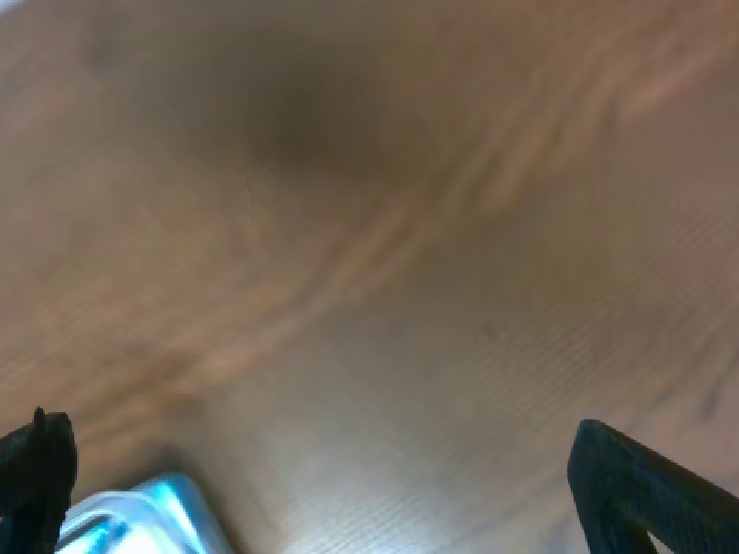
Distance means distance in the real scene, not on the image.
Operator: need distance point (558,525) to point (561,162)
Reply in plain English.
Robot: My estimate is 23.2 centimeters.
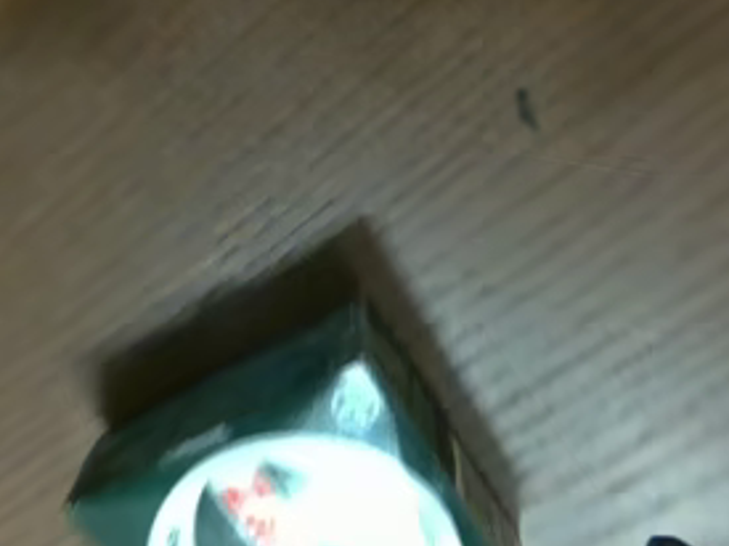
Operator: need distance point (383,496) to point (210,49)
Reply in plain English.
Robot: My estimate is 8.0 centimeters.
